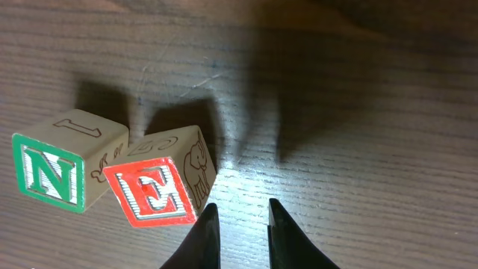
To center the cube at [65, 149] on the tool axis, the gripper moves 6.4 cm left and 2.9 cm up.
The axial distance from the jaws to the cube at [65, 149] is 0.7 cm.
